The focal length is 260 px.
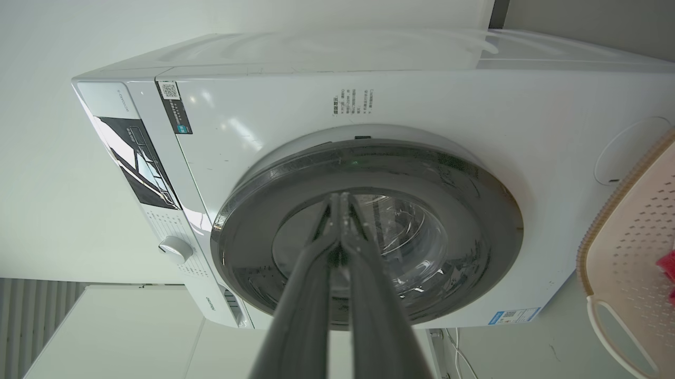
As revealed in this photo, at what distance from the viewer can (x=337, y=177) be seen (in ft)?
1.051

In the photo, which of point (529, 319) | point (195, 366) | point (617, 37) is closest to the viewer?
point (617, 37)

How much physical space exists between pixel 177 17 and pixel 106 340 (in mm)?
1738

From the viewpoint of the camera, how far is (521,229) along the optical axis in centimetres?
37.9

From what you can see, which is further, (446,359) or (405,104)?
(446,359)

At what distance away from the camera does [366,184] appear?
1.114ft

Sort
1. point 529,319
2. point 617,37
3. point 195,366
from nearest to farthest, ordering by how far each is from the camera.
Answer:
point 617,37 → point 529,319 → point 195,366

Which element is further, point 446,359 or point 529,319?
point 446,359

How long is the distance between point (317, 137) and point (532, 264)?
0.509 m

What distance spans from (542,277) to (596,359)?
19.3 cm

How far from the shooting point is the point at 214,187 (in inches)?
15.28

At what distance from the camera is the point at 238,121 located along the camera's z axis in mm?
327

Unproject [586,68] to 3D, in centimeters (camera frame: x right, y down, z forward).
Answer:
(30.8, -14.6, 30.5)

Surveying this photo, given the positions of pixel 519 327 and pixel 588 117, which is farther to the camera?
pixel 519 327

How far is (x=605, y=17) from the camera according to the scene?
1.500ft

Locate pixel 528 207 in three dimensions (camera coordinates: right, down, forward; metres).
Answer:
(0.317, 0.033, 0.421)

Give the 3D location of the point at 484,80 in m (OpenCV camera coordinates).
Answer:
(0.176, -0.126, 0.303)

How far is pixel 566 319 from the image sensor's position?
1.881 feet

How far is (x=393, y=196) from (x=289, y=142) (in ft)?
0.521

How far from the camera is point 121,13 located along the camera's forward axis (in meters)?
0.797

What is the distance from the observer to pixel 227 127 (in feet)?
1.085

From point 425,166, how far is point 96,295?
228.6cm

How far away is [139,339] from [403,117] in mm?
1869
